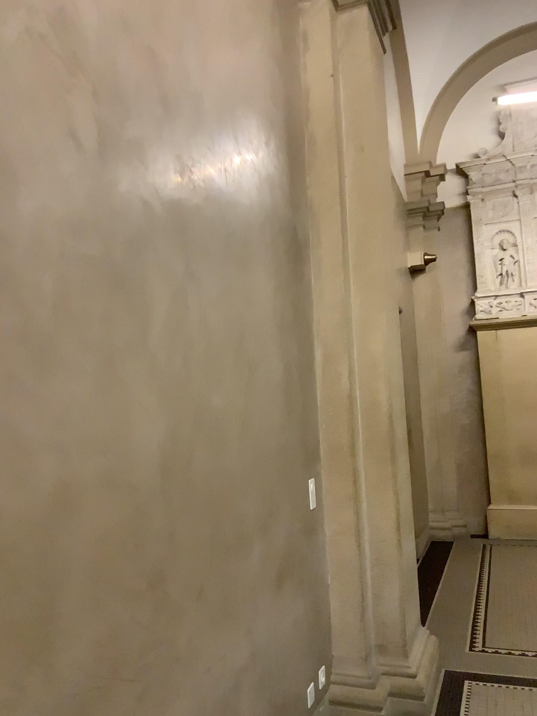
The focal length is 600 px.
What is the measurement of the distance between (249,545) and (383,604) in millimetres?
1406

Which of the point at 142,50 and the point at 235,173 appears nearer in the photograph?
the point at 142,50

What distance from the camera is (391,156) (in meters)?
3.56

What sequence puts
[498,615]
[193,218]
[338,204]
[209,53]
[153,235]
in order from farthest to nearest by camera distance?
[498,615], [338,204], [209,53], [193,218], [153,235]

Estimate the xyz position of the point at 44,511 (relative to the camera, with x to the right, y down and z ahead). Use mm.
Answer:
(-465, 323, 1235)

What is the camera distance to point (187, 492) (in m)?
1.82

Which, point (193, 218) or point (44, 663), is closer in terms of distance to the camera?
point (44, 663)

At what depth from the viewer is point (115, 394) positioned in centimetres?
150

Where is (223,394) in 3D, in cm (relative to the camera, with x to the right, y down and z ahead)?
(-16, 14, 212)

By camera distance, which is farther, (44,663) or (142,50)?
(142,50)

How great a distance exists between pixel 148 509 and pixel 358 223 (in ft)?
7.37

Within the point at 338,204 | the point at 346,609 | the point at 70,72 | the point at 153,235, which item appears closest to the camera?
the point at 70,72

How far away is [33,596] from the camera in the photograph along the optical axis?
3.90ft

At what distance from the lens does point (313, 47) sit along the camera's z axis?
11.0 feet

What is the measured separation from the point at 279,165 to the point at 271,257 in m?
0.56

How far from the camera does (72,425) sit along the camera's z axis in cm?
134

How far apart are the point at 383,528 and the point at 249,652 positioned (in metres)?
1.38

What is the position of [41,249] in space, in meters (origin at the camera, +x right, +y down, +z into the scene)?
(-0.49, -0.23, 1.30)

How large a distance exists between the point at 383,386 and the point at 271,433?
1.08 metres

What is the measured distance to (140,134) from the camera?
5.64ft

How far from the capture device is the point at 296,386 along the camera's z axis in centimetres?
295

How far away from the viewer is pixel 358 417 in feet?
10.7

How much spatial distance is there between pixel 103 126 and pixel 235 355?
96cm
